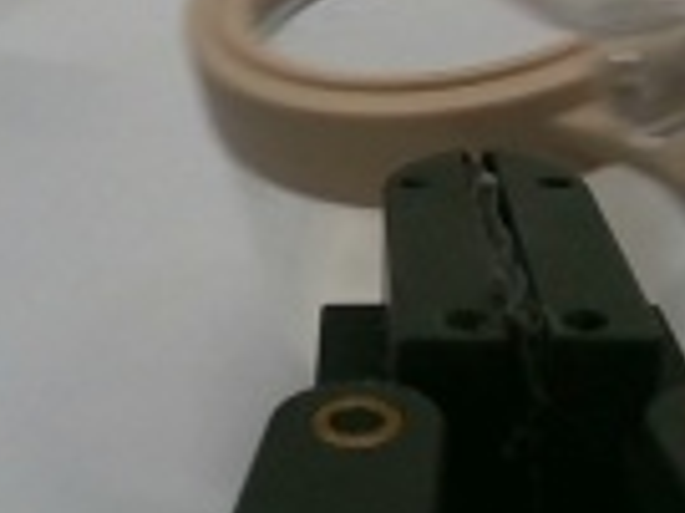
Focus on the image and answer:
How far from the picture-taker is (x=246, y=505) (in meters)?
0.066

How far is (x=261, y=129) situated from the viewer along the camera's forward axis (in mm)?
153

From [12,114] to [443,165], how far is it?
246 millimetres

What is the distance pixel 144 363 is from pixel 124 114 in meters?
0.107

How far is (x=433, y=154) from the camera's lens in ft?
0.461

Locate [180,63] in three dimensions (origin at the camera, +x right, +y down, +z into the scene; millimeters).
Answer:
(-51, -61, 348)

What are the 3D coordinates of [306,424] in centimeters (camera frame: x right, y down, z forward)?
(-0.2, 1.1, 7.4)

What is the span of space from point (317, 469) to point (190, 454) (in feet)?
0.533

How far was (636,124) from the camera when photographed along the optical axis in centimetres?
13.1

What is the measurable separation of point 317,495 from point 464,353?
18 mm

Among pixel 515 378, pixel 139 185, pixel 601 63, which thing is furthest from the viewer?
pixel 139 185

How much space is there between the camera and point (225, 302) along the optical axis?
0.260 metres

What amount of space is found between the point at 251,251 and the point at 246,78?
120 mm

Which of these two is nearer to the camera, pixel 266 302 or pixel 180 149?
pixel 266 302

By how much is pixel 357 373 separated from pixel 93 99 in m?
0.265

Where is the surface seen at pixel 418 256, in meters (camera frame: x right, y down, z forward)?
(0.006, 0.000, 0.092)

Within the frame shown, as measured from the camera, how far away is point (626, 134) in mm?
132

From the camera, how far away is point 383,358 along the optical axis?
94 mm

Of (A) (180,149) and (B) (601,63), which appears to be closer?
(B) (601,63)

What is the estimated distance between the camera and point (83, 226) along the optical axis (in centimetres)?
29.2

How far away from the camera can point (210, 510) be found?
217 mm

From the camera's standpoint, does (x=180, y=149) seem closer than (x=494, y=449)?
No

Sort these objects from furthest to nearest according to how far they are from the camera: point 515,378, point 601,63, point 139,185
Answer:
point 139,185 > point 601,63 > point 515,378
